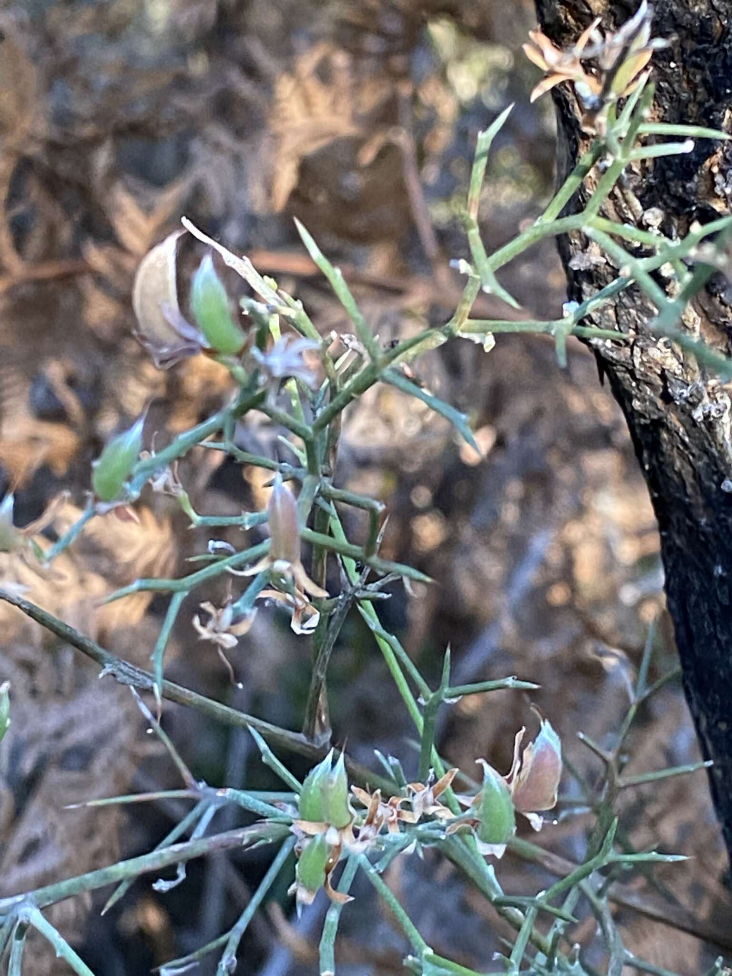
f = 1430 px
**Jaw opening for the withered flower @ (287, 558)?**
5 millimeters

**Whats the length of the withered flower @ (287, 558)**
13 millimeters

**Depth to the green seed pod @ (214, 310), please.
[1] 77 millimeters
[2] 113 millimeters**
2

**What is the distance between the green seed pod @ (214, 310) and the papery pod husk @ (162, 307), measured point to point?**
6 millimeters

